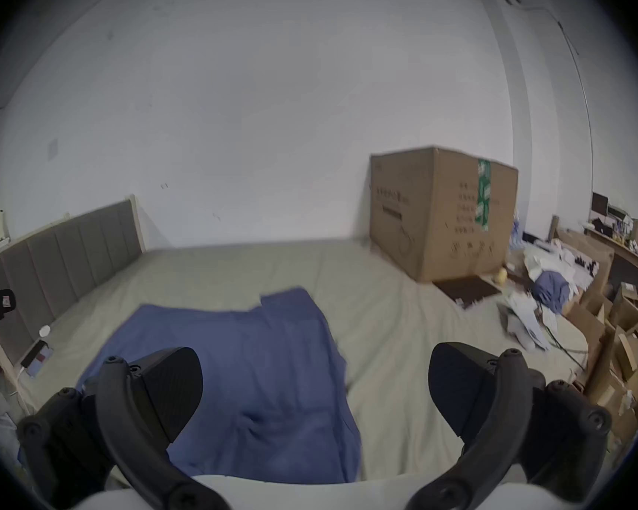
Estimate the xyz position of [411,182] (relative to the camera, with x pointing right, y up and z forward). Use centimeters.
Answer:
(36.8, 28.4, 75.3)

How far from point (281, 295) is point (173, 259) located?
0.74m

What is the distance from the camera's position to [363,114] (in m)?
1.03

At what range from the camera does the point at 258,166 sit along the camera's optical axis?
107.9 centimetres

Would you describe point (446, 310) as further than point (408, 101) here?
No

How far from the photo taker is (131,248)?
0.97 metres

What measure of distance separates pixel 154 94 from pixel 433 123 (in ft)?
5.89

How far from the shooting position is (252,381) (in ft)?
1.22

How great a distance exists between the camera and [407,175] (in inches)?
30.61

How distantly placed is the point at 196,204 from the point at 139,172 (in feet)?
1.60

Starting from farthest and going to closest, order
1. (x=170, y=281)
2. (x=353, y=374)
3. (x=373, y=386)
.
1. (x=170, y=281)
2. (x=353, y=374)
3. (x=373, y=386)

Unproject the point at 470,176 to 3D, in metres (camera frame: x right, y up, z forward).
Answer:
(0.559, 0.281, 0.616)

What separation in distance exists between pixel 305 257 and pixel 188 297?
21.49 inches

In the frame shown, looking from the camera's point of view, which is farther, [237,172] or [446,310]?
[237,172]

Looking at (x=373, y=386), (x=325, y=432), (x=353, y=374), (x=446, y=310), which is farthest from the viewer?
(x=446, y=310)

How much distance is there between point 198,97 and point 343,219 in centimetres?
115.4

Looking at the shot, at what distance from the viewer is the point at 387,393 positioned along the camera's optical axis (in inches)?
13.58

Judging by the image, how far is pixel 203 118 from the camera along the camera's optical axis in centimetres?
91.8

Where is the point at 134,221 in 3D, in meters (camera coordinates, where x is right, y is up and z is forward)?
(-1.187, 0.207, 1.007)

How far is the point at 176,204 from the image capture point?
3.543 feet

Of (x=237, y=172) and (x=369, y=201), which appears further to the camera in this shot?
(x=369, y=201)

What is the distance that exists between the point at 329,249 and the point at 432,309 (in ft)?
2.07

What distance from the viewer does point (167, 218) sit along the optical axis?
1.10m
